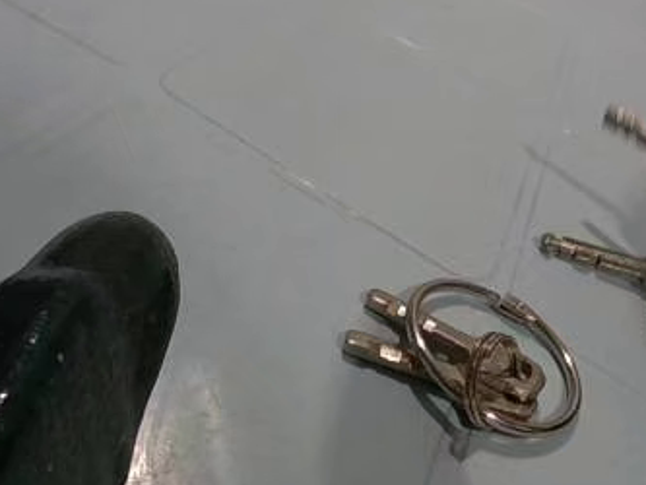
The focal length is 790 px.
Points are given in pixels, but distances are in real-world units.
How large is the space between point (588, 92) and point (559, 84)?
14mm

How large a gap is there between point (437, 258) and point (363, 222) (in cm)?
2.0

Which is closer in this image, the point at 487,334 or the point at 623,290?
the point at 487,334

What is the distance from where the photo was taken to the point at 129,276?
0.087m

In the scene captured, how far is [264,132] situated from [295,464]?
0.337 feet

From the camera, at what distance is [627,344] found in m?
0.187

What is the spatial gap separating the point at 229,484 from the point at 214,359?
0.084 ft

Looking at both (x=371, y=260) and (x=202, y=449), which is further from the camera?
(x=371, y=260)

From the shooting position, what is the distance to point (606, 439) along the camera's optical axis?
0.531 feet

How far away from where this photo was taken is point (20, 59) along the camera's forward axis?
0.679ft

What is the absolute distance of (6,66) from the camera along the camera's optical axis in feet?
0.662

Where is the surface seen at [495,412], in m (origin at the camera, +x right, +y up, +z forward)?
(0.034, -0.033, 0.155)

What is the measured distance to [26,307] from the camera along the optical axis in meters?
0.073

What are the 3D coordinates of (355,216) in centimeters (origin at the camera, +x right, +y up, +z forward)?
(0.8, 0.7, 19.6)

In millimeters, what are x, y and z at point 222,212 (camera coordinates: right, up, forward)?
(-23, 7, 182)

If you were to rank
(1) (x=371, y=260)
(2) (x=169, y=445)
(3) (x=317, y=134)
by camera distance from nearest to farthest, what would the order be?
(2) (x=169, y=445), (1) (x=371, y=260), (3) (x=317, y=134)

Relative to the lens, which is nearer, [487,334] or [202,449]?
[202,449]

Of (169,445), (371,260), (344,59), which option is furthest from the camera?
(344,59)

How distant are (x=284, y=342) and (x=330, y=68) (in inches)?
4.91

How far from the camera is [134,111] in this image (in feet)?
0.666

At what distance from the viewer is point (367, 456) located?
142 millimetres

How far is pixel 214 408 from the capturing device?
0.139 meters

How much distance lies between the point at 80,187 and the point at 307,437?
76 mm
